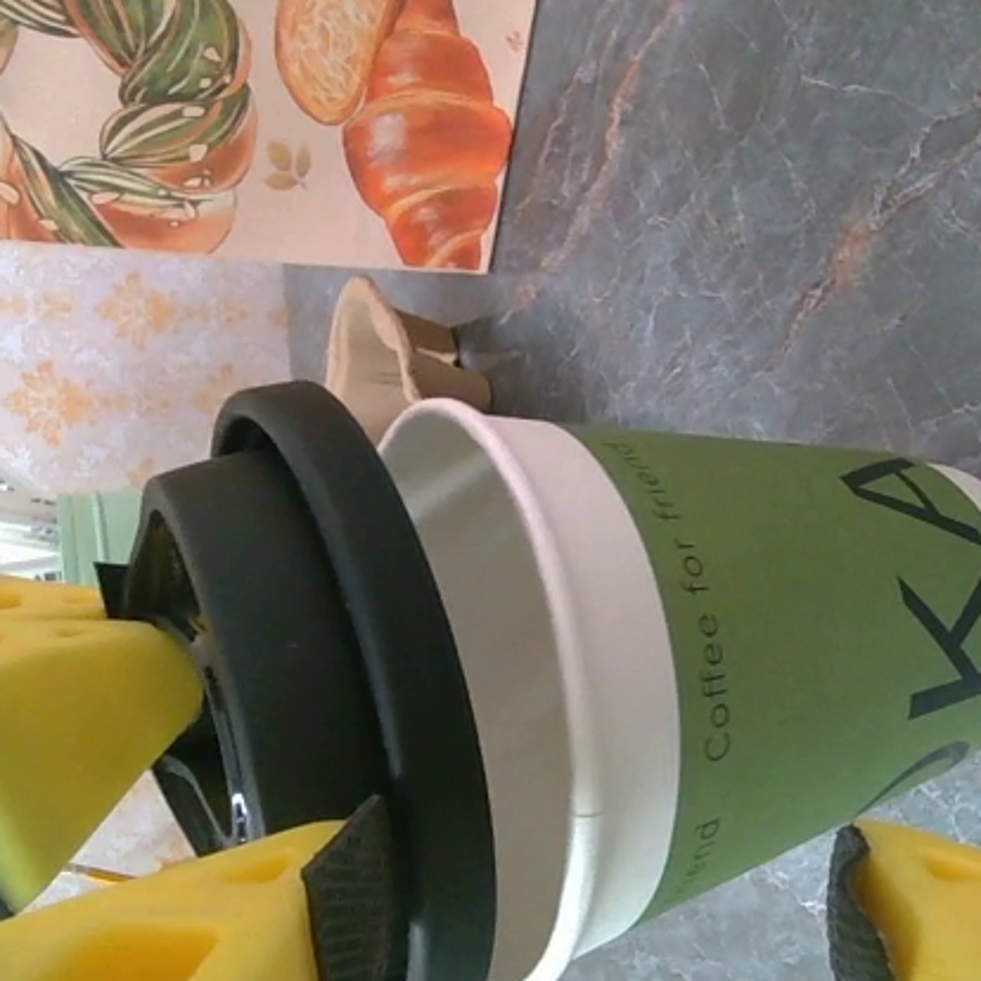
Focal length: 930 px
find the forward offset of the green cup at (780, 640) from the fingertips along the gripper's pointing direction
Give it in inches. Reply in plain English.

About 1.4in, forward only.

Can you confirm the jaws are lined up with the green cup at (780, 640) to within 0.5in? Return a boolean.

False

